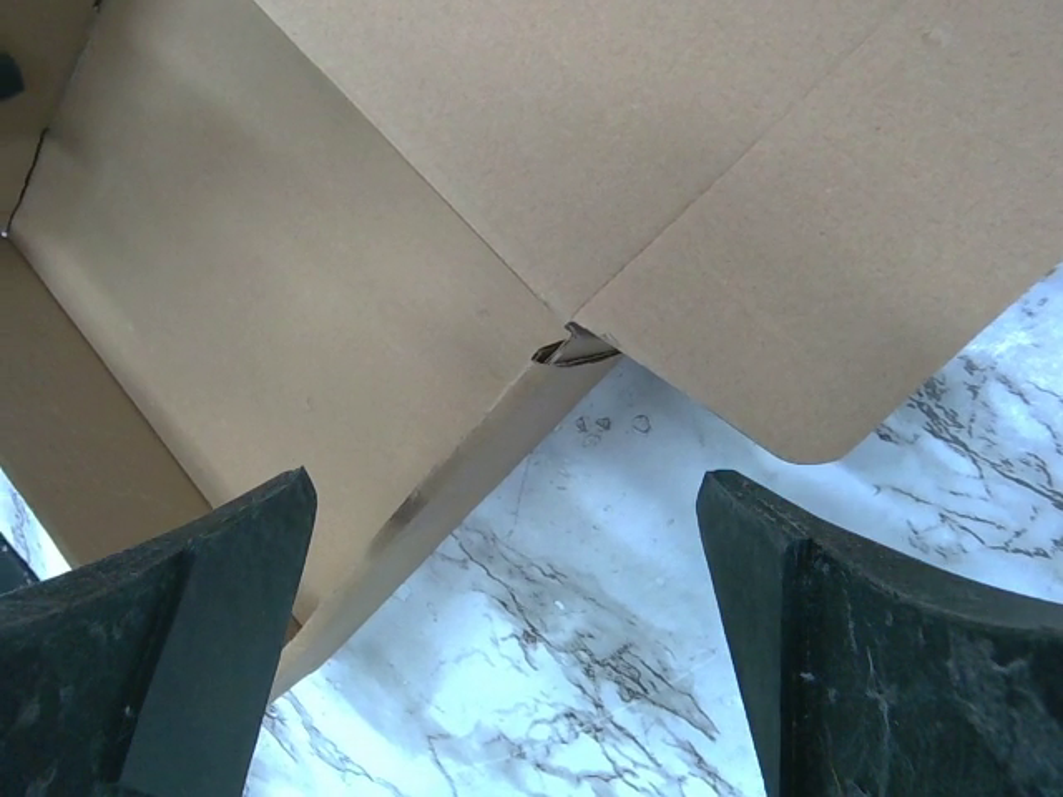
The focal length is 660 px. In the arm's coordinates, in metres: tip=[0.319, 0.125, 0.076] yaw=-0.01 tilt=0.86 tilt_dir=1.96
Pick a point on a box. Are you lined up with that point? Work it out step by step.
Box: at (338, 233)
Spot straight below the gripper: (592, 438)
Error right in the image ≈ -0.094 m
Error up in the image ≈ 0.069 m
Image right, in the arm's axes = (cos(yaw), sin(yaw)) = (cos(-0.01), sin(-0.01)) = (1.000, -0.010)
Image up, in the arm's axes = (-sin(yaw), cos(yaw)) = (0.010, 1.000)
Move = error right * image right + error up * image up = -0.094 * (1.000, -0.010) + 0.069 * (0.010, 1.000) = (-0.093, 0.070) m
New position = tip + move = (0.319, 0.125) + (-0.093, 0.070) = (0.226, 0.195) m
Distance to move = sqrt((-0.093)^2 + 0.070^2) = 0.116 m
Lined up (within 0.02 m)? 0.116 >= 0.02, so no
